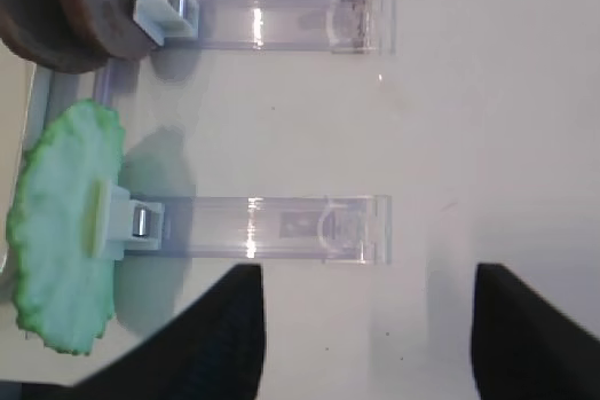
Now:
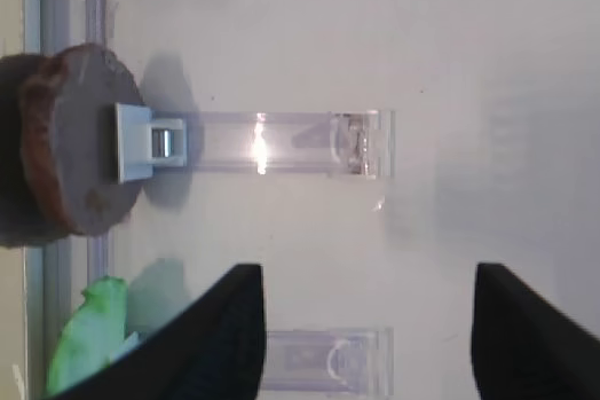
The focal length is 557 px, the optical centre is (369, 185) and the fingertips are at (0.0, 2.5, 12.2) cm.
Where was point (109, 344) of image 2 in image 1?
[104, 165]
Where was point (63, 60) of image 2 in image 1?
out of view
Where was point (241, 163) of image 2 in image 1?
[247, 41]
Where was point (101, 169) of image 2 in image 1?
out of view
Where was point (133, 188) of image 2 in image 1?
[144, 40]
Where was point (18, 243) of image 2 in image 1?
[30, 52]
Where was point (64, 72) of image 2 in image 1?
out of view
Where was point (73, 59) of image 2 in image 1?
out of view
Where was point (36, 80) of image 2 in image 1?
out of view
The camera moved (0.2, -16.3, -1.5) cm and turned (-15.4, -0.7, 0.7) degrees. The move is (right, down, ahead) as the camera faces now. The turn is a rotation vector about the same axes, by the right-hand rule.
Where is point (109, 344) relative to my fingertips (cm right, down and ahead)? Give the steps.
Same point in image 1: (104, 165)
Lens distortion: small
Without the rotation = (104, 165) rotated by (15.4, 0.7, -0.7) degrees = (99, 14)
Disparity in y = 14 - 344 = -330 px
Pixels from centre = 14 - 185 = -171 px
Depth = (focal length * move down - pixels from centre * move ahead) / disparity = (557 * (-16.3) - (-171) * (-1.5)) / (-330) = (-9079.1 - 256.5) / (-330) = -9335.6 / (-330) = 28.3 cm
Right of the camera = (x - centre x) * depth / focal length = (109 - 369) * 28.3 / 557 = -13.2 cm
Down from the camera = (y - centre y) * depth / focal length = (344 - 185) * 28.3 / 557 = 8.1 cm
From the fingertips = (right, down, depth) - fingertips = (-13.2, 8.1, 28.3) - (0.0, 2.5, 12.2) = (-13.2, 5.6, 16.1) cm
Is that point where the fingertips would close? no
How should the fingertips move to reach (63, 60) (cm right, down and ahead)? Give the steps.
Same point in image 1: out of view, so can't triangulate
Depth by eye ~ 24.6 cm
Right of the camera ~ -13.3 cm
Down from the camera ~ -5.5 cm
From the fingertips = (right, down, depth) - fingertips = (-13.3, -5.5, 24.6) - (0.0, 2.5, 12.2) = (-13.3, -8.0, 12.4) cm
Is that point where the fingertips would close? no
